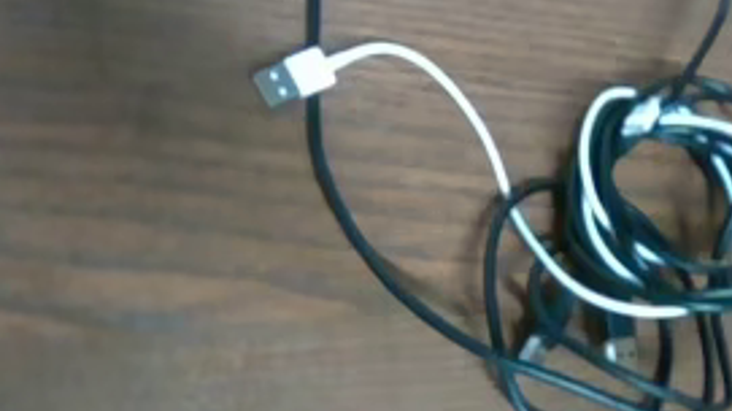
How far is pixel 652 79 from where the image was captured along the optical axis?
383 millimetres

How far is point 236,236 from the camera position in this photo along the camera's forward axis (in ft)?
1.02

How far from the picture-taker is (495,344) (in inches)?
12.55

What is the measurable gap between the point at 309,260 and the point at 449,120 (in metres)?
0.08

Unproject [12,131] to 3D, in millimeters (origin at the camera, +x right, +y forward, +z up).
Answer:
(-108, 305, 22)

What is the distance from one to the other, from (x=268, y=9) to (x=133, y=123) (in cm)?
6.6

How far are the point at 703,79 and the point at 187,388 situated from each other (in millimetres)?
239

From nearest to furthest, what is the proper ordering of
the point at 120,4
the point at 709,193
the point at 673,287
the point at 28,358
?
the point at 28,358 < the point at 673,287 < the point at 120,4 < the point at 709,193

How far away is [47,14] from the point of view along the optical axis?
32.0cm

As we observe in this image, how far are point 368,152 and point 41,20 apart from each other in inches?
4.47

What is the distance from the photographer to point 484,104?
1.164 feet

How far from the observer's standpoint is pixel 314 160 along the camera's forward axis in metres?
0.33

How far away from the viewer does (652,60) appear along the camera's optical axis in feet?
1.27

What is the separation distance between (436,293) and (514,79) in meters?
0.10

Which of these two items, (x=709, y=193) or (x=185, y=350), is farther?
(x=709, y=193)

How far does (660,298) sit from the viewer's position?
302mm

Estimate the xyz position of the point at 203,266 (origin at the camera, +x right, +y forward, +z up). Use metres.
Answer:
(-0.052, 0.306, -0.021)

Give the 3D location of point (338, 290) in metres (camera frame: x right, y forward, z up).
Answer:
(-0.008, 0.315, -0.030)

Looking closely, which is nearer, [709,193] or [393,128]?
[393,128]

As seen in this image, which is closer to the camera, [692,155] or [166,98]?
[166,98]

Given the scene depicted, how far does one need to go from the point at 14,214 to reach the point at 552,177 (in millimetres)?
191

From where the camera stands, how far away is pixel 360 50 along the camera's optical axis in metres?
0.34

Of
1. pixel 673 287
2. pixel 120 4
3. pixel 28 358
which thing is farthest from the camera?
pixel 120 4
